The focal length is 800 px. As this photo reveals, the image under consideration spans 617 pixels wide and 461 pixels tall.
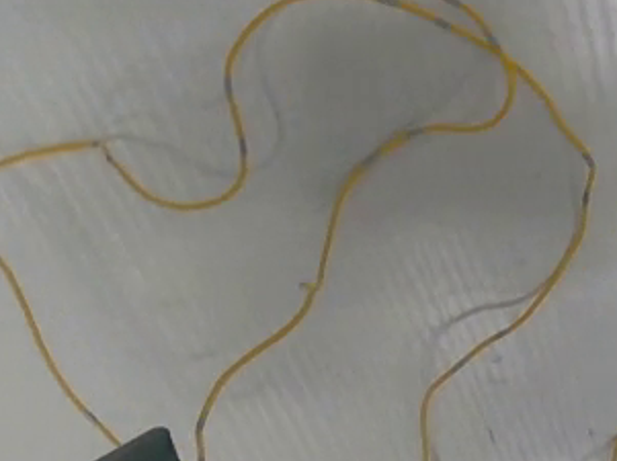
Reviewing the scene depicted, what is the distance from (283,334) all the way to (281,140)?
54 millimetres

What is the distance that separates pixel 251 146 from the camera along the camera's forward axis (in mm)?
210

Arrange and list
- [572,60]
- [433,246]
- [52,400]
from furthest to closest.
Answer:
1. [52,400]
2. [433,246]
3. [572,60]

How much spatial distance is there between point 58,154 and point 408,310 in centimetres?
10.0

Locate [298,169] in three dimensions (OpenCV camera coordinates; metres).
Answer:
(-0.002, -0.015, 0.209)

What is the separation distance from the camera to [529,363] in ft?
0.69

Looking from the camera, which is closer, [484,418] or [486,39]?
[486,39]

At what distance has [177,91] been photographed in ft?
0.69

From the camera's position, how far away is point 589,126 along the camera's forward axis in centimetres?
19.0

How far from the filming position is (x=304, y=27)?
0.20 meters

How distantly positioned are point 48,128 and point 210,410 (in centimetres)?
8.8

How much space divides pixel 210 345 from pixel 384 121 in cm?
8.1

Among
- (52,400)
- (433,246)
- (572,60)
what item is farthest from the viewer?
(52,400)

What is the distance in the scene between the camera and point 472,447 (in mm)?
223

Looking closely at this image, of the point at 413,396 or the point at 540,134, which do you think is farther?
the point at 413,396

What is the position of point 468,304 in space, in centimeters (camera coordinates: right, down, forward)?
(4.3, 2.0, 21.0)

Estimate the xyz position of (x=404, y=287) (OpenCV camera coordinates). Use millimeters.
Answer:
(26, 15, 212)

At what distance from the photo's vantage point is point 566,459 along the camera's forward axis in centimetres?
21.7

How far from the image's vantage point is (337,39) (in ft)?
0.65

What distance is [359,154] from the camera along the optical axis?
0.20 m

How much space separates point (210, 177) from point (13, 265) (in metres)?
0.07

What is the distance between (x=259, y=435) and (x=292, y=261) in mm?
57
